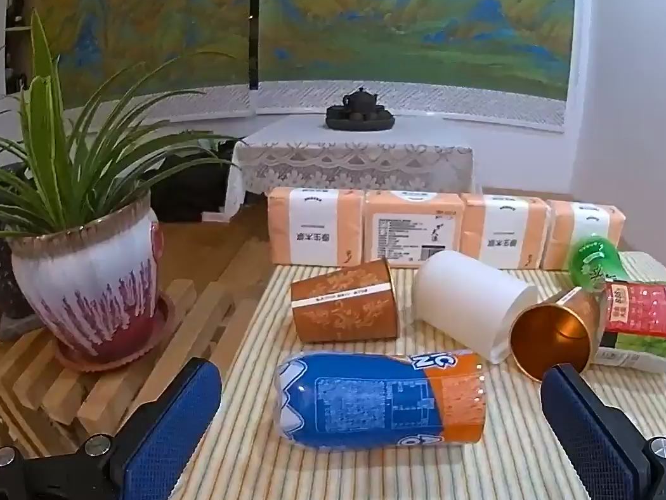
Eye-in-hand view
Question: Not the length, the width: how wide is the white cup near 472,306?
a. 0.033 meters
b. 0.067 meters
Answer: b

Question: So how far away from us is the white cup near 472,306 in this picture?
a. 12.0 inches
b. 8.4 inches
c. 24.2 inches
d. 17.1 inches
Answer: a

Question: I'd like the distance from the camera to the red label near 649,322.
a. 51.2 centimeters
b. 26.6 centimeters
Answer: b

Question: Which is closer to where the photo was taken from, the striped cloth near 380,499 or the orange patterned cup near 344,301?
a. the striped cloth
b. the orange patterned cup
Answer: a

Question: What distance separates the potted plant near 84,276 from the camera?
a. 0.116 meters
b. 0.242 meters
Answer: b

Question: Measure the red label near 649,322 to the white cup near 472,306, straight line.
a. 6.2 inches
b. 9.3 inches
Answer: a

